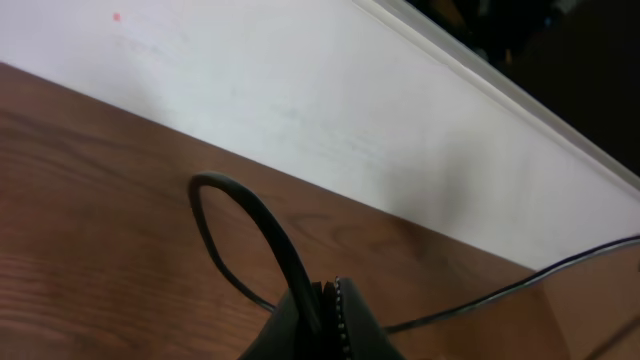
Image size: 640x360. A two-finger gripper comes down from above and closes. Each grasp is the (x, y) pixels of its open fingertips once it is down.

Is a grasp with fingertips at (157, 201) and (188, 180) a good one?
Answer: No

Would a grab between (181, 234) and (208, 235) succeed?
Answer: No

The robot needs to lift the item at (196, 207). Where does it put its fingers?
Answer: [[180, 197], [203, 199]]

